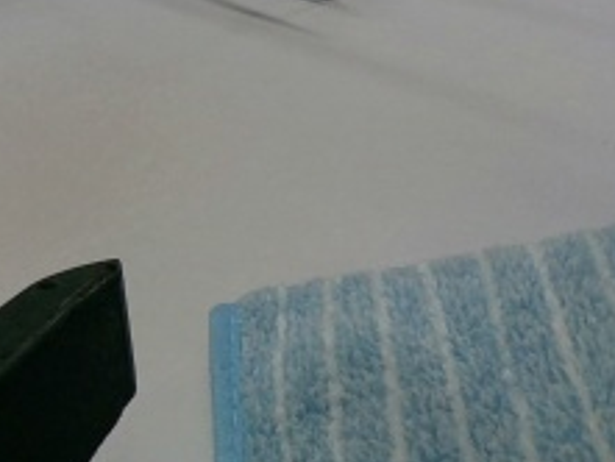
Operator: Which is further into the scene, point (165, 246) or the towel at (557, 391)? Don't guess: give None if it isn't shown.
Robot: point (165, 246)
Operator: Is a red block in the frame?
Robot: no
